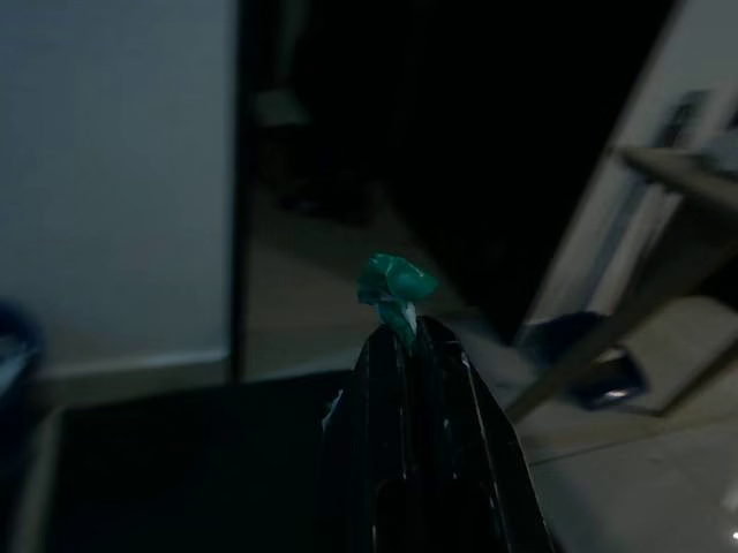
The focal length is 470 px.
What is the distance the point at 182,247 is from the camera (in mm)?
809

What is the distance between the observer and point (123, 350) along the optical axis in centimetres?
87.9

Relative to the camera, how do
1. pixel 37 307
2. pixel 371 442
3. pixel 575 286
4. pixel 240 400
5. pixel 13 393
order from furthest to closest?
1. pixel 575 286
2. pixel 240 400
3. pixel 37 307
4. pixel 13 393
5. pixel 371 442

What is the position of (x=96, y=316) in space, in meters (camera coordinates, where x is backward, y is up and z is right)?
(-0.821, -0.073, -0.488)

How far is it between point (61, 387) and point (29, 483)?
16.3cm

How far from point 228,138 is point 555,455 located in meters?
0.907

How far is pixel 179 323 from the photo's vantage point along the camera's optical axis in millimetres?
889

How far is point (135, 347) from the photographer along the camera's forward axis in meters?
0.883

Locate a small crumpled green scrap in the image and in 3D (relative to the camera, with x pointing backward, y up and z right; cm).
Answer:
(394, 282), at (-8.9, -0.1, 0.4)

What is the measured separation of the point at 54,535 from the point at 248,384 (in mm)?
400

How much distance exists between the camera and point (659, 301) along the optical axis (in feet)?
2.223

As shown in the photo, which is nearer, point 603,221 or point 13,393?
point 13,393

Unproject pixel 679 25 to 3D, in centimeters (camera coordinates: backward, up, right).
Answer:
(-88.6, 47.4, 58.1)

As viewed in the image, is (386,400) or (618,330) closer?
(386,400)

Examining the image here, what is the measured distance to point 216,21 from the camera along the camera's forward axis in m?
0.639

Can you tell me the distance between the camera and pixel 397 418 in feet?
0.241

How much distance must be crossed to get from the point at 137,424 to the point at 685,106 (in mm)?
1299

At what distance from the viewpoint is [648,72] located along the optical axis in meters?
0.918
